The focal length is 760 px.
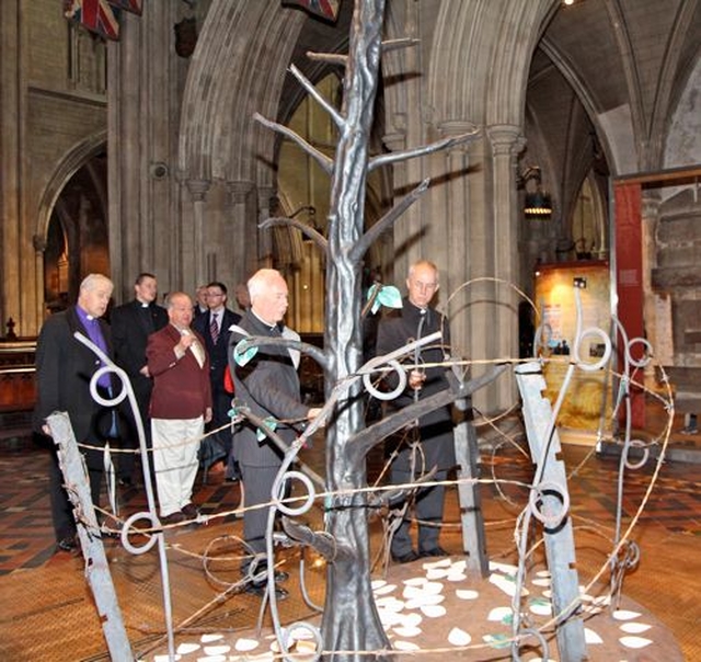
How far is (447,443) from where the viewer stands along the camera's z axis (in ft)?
11.3

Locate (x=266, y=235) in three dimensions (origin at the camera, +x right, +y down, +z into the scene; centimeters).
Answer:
(-122, -140, 1109)

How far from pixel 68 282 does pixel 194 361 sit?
880 inches

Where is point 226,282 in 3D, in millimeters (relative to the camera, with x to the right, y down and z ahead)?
(-1659, -650, 10125)

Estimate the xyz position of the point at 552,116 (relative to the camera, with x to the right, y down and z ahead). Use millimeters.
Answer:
(4418, -4682, 16594)

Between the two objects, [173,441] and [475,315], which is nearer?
[173,441]

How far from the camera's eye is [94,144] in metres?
19.6

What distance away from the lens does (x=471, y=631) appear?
7.56 ft

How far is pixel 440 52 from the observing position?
22.9ft

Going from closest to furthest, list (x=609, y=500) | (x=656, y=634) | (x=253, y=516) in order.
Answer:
(x=656, y=634), (x=253, y=516), (x=609, y=500)

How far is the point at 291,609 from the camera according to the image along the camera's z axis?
9.07 feet

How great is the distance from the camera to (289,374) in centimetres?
294

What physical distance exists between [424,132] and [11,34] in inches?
533

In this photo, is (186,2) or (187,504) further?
(186,2)

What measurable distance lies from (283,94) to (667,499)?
10567 millimetres

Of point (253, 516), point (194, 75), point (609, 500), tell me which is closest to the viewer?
point (253, 516)

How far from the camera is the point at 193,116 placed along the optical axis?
1002 cm

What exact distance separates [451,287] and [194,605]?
15.0ft

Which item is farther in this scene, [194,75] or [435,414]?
[194,75]

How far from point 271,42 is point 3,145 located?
9.24 metres

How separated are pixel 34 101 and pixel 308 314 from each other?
28.5 ft

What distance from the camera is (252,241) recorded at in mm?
10375

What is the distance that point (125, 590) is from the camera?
10.1 ft
